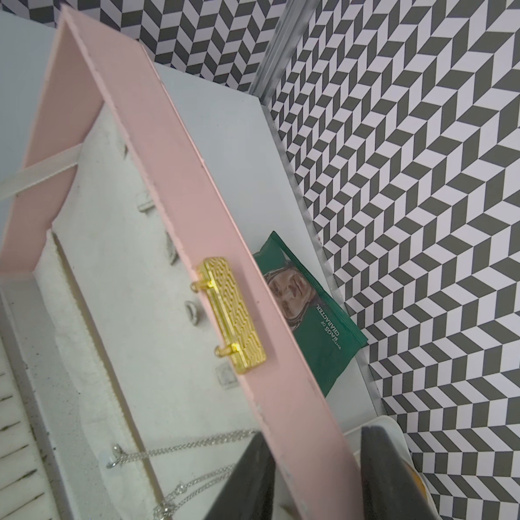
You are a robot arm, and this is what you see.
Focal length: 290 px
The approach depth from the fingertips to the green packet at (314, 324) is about 27.9 cm.
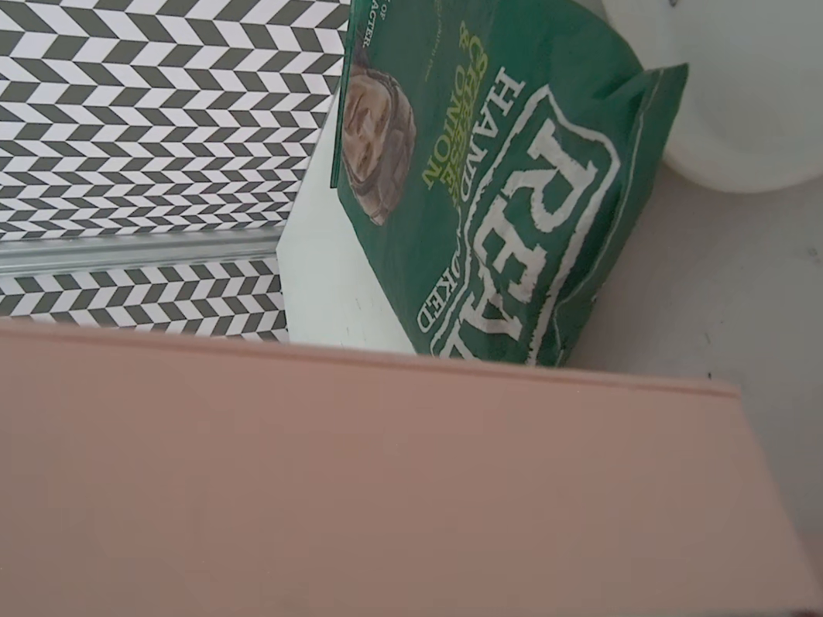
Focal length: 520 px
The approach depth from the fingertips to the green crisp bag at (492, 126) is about 13.8 cm.
